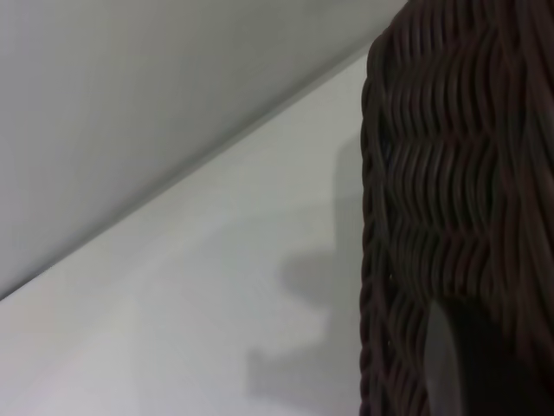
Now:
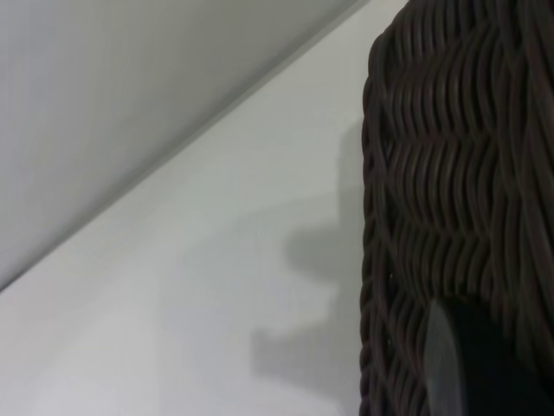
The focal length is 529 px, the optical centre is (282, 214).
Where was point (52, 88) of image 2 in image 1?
[63, 93]
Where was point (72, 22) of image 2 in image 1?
[88, 30]
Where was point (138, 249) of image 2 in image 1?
[135, 257]
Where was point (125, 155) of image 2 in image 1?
[129, 164]
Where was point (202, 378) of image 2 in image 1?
[189, 392]
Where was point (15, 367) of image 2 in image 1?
[2, 368]
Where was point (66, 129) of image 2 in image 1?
[73, 134]
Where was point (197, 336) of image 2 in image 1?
[187, 349]
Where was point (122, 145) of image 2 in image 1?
[127, 153]
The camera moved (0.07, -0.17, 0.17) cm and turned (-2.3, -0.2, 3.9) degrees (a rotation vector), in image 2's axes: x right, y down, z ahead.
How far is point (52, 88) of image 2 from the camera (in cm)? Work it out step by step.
Match in image 1: (63, 93)
Lens distortion: small
Corrected for the turn = (63, 93) rotated by (2.3, 0.2, -3.9) degrees = (55, 86)
Parallax in x = 55 − 52 = 3 px, too small to triangulate
Estimated depth ≈ 33.1 cm
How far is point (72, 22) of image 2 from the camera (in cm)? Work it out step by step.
Match in image 1: (88, 30)
Lens distortion: small
Corrected for the turn = (88, 30) rotated by (2.3, 0.2, -3.9) degrees = (74, 20)
Parallax in x = 74 − 72 = 2 px, too small to triangulate
Estimated depth ≈ 30.2 cm
